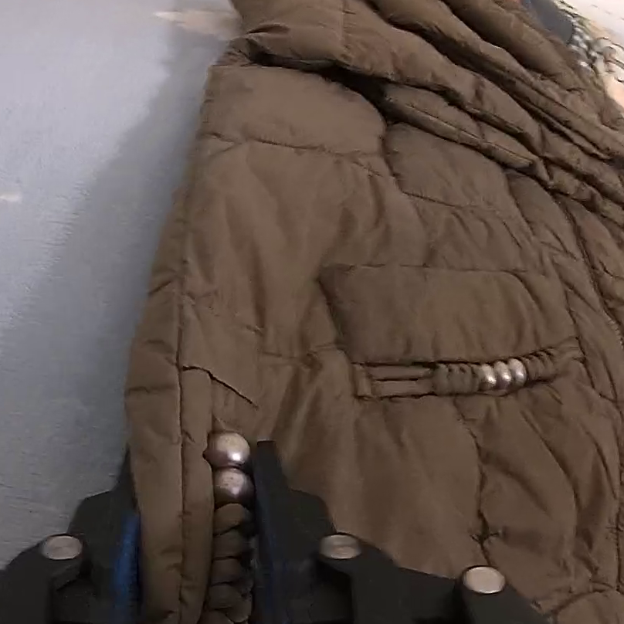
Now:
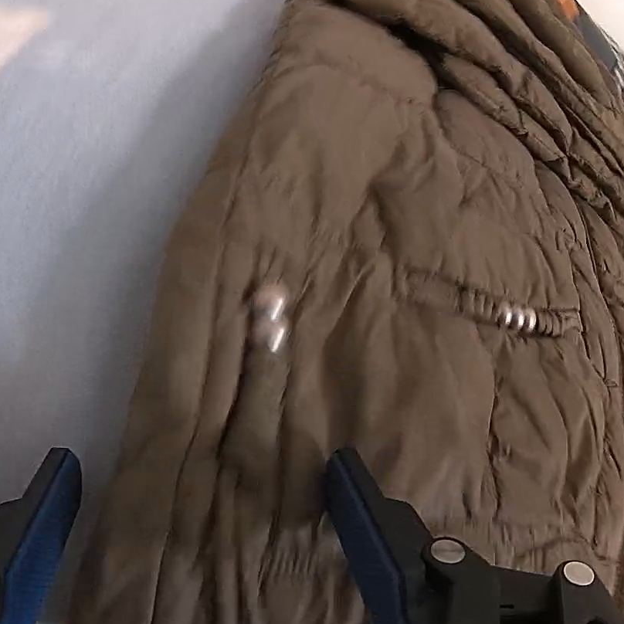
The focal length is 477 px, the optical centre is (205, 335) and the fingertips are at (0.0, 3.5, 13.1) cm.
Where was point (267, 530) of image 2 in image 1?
out of view
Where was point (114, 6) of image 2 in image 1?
[38, 120]
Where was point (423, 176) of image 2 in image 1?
[376, 242]
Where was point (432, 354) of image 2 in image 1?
[401, 454]
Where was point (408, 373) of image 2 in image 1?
[377, 482]
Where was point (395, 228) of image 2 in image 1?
[348, 319]
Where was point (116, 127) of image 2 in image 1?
[51, 265]
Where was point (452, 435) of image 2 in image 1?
[432, 536]
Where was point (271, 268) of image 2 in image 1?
[226, 400]
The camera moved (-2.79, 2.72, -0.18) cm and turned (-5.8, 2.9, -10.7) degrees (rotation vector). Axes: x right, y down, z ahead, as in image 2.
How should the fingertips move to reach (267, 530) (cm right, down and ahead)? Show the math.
Match in image 1: out of view, so can't triangulate
Depth by eye ≈ 12.0 cm
Right of the camera ≈ 1.7 cm
Down from the camera ≈ 5.3 cm
Offset = (right, down, depth) - fingertips = (1.7, 5.3, 12.0) - (0.0, 3.5, 13.1) = (1.7, 1.8, -1.1) cm
Between the fingers? maybe
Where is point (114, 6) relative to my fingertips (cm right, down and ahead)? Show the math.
Match in image 1: (38, 120)
Lens distortion: noticeable, but triangulation still works here
With the camera's turn undone = (38, 120) rotated by (5.8, -2.9, 10.7) degrees = (51, 22)
Parallax in x = 51 - 114 = -63 px
Pixels from centre = 51 - 205 = -154 px
Depth = (focal length × move right - pixels from centre × move ahead) / parallax = (477 × (-2.79) - (-154) × (-0.18)) / (-63) = (-1330.83 - 27.72) / (-63) = -1358.55 / (-63) = 21.6 cm
Right of the camera ≈ -5.1 cm
Down from the camera ≈ -18.4 cm
Offset = (right, down, depth) - fingertips = (-5.1, -18.4, 21.6) - (0.0, 3.5, 13.1) = (-5.1, -21.9, 8.5) cm
Between the fingers? no
